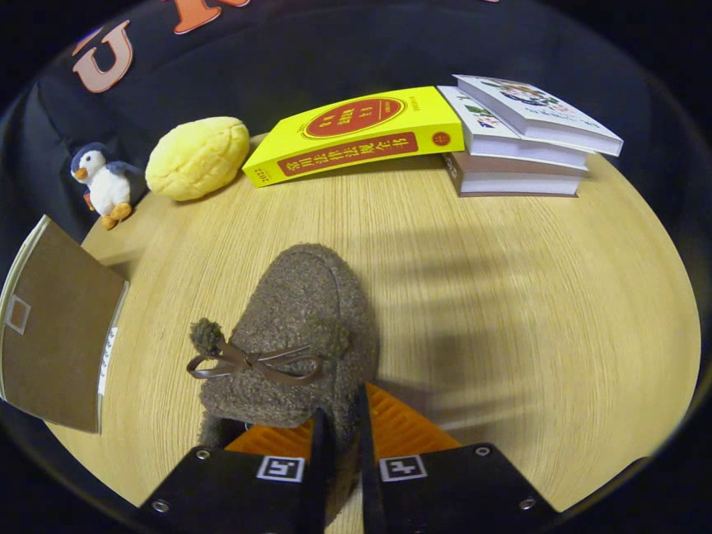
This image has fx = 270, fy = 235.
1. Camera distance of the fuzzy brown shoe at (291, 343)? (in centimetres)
The depth is 13.6 cm.
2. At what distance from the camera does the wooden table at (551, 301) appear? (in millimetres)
Roughly 165 mm from the viewpoint.
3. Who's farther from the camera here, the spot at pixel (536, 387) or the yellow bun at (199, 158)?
the yellow bun at (199, 158)
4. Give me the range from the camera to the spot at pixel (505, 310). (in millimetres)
I'd say 172 mm.
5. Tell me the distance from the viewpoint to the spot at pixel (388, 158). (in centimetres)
Depth: 30.2 cm.
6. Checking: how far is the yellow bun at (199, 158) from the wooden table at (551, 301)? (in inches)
Just about 16.9 in.
